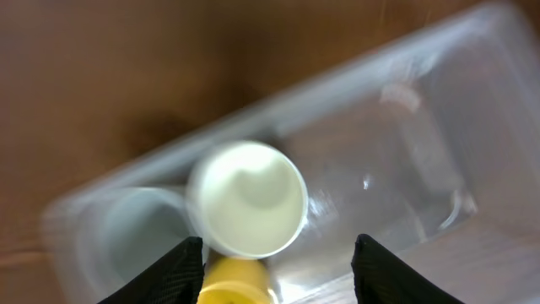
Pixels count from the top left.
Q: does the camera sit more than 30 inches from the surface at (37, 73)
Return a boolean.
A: false
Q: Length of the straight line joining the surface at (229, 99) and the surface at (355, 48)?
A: roughly 13.8 centimetres
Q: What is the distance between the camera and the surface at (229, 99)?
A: roughly 28.0 centimetres
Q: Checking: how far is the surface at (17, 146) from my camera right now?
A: roughly 28.4 centimetres
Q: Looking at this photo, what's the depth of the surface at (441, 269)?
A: roughly 27.7 centimetres
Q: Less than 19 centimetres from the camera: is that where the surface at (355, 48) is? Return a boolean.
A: false
